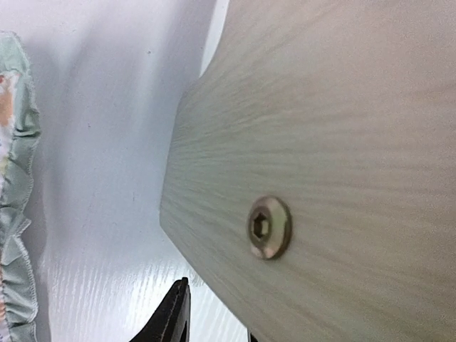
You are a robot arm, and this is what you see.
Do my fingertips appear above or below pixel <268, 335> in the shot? Above
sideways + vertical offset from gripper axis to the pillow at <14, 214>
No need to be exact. Left by 3in / up by 1in
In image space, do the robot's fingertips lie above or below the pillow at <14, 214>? Below
